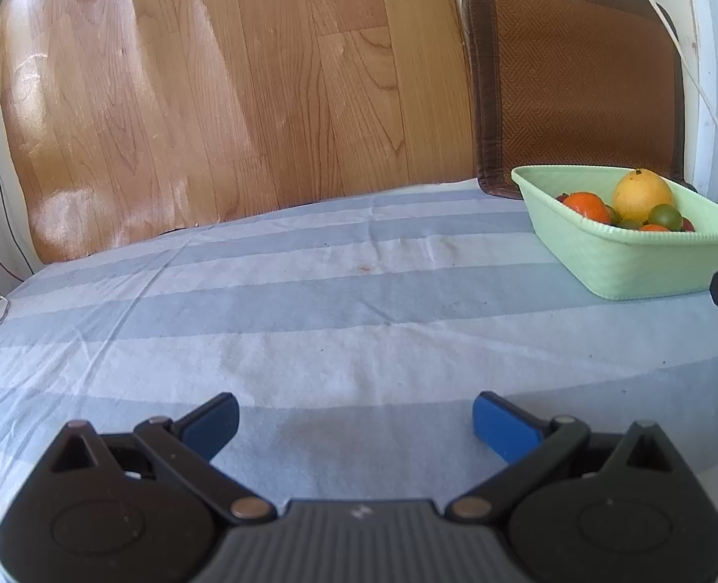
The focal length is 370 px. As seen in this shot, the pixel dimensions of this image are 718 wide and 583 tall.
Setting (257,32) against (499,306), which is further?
(257,32)

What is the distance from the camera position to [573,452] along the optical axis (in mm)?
69

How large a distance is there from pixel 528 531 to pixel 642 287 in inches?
8.24

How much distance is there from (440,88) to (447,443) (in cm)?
42.0

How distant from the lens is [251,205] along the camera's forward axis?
1.608ft

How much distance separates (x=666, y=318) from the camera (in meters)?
0.173

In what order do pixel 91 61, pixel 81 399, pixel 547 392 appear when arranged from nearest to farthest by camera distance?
1. pixel 547 392
2. pixel 81 399
3. pixel 91 61

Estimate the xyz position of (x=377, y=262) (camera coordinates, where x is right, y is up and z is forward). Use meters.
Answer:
(0.014, 0.022, 0.282)

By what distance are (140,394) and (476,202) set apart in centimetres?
37.1

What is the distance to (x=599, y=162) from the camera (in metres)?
0.432

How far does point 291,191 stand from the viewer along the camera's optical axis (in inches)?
19.06

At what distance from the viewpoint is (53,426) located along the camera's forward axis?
16.4cm

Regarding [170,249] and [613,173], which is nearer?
[613,173]

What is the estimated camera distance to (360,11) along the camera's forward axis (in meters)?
0.360

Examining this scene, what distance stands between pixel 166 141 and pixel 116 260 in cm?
17.8

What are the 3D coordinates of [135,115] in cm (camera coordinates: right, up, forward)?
(-31.7, 25.6, 42.0)

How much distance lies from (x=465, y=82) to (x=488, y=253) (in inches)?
10.65

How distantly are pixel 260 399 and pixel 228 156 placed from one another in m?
0.392

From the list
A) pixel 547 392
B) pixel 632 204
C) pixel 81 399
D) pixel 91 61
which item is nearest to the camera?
pixel 547 392

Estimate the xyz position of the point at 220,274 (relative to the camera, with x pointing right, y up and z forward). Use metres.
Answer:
(-0.118, 0.015, 0.304)

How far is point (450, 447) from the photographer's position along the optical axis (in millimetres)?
136

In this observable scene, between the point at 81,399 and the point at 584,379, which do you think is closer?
the point at 584,379

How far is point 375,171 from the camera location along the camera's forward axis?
0.474m
